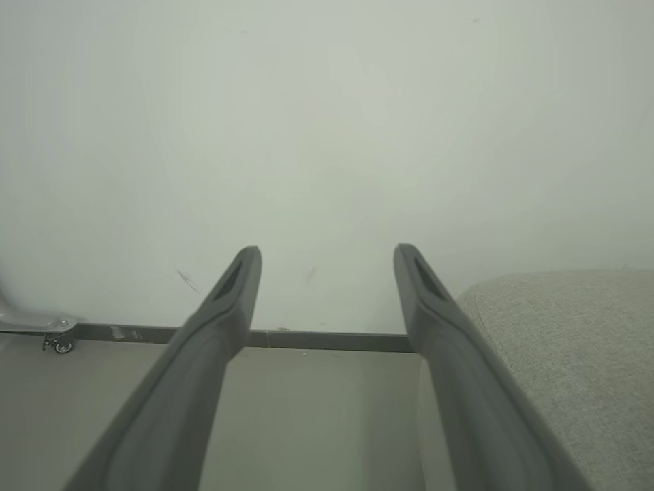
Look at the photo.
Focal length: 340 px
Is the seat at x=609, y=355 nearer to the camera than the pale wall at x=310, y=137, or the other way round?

The seat

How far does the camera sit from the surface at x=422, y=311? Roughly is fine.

8 cm

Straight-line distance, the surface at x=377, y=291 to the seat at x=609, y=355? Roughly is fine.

45 cm

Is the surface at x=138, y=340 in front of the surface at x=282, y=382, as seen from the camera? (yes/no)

No

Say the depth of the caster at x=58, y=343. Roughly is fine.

74 cm

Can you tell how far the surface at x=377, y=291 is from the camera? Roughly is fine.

69 cm

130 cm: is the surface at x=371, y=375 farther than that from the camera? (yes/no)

No

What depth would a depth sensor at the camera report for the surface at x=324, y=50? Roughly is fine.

52 cm

